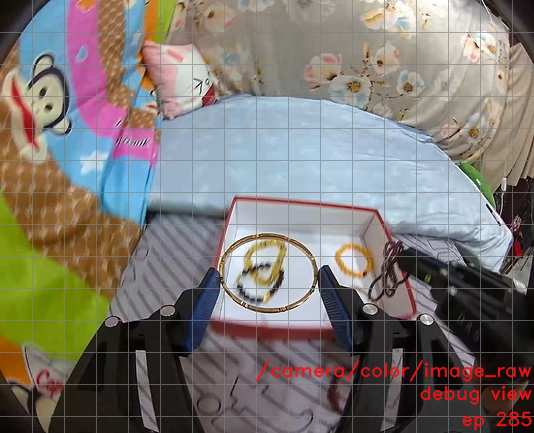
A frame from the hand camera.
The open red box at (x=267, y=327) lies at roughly 162 mm from the camera.
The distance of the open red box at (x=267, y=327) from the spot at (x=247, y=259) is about 134 mm.
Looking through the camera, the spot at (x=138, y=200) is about 310 mm away.
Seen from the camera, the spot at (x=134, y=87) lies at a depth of 444 mm.
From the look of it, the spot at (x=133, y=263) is 263 mm from the camera.
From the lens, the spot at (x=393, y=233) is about 346 mm away.
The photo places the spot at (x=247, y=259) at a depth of 288 mm.
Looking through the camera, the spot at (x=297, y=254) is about 305 mm away.
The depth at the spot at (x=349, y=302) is 80 mm.
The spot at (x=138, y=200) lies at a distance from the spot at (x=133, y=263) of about 112 mm.
